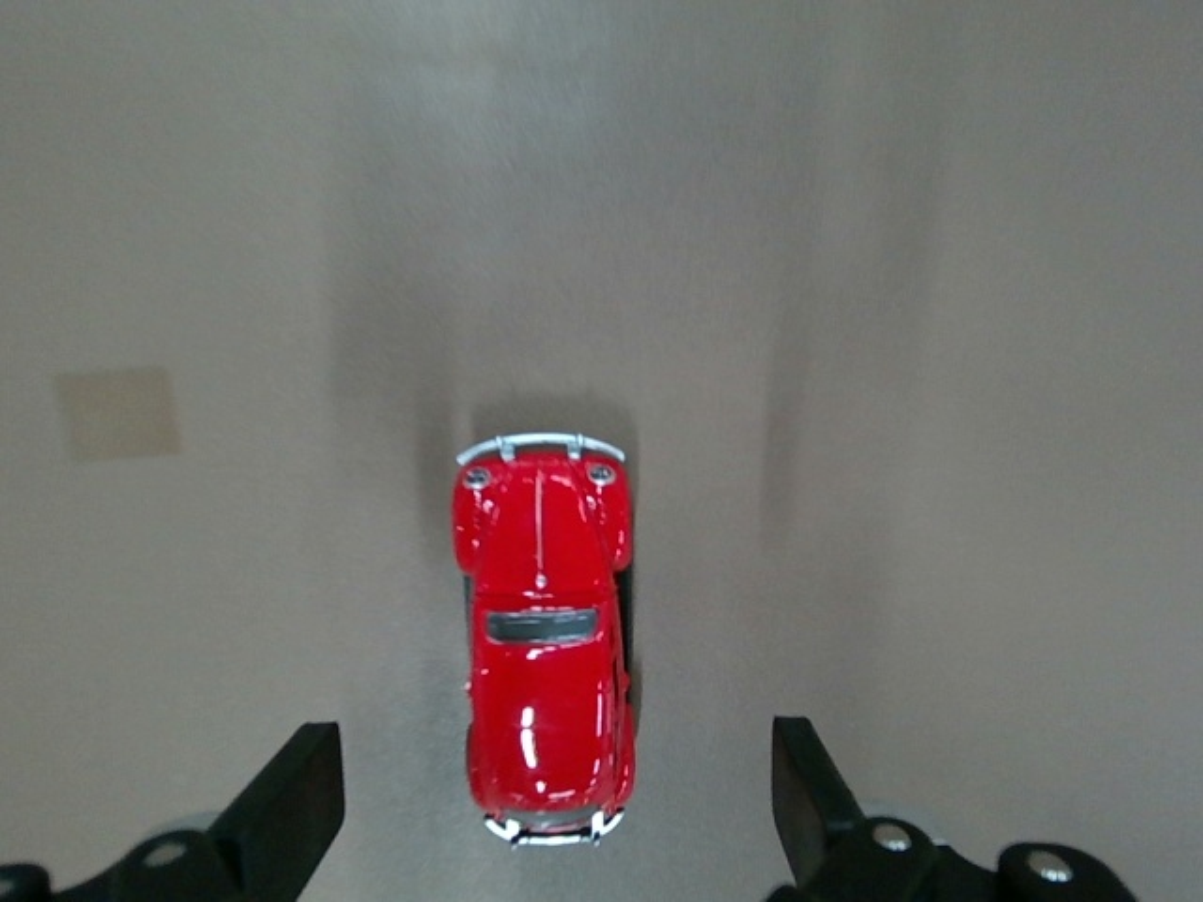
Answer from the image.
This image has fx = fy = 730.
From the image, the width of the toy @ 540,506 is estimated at 3.7cm.
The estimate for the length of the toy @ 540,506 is 11.2cm.
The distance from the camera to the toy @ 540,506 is 17.2cm.
